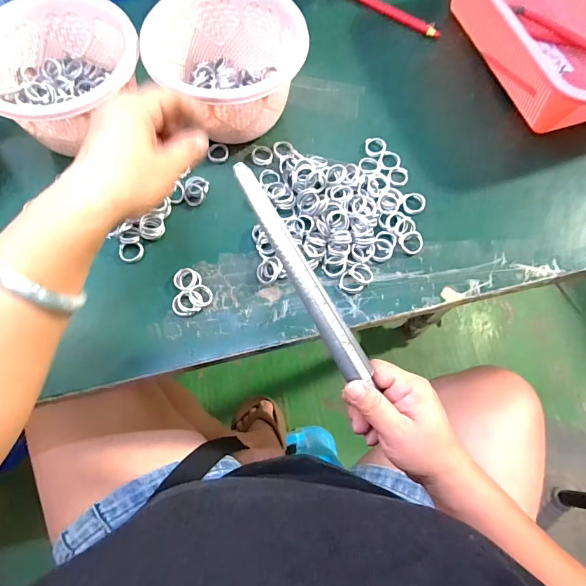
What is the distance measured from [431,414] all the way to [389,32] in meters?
0.46

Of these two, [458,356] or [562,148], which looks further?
[458,356]

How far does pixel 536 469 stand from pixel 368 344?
643 mm

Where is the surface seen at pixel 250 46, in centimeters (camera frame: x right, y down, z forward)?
(-4.7, -25.8, 43.1)

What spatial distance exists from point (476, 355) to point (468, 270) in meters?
0.80

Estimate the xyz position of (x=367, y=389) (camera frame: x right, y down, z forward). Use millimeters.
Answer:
(57, 75, 300)

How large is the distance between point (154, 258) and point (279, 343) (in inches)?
5.84

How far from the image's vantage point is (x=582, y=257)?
0.39 meters

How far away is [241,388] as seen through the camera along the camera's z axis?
104.2cm

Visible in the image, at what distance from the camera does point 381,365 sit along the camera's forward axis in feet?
1.03

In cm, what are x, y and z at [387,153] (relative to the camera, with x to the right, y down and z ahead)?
(9.9, -14.6, 42.9)

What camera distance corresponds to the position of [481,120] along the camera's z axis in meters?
0.46

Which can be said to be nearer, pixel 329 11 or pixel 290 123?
pixel 290 123

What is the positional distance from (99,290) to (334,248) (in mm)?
225

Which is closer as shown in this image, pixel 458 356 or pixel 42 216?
pixel 42 216

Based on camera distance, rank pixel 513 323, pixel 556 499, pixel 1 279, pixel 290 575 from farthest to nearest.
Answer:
1. pixel 513 323
2. pixel 556 499
3. pixel 1 279
4. pixel 290 575

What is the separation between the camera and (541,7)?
1.801 ft

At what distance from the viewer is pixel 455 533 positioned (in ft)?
0.70

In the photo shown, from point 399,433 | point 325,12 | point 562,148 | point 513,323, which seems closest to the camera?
point 399,433

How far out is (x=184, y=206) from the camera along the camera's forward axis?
15.75 inches

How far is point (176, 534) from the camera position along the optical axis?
18.7 cm

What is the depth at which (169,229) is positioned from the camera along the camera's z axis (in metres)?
0.39

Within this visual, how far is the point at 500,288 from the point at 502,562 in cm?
24.5
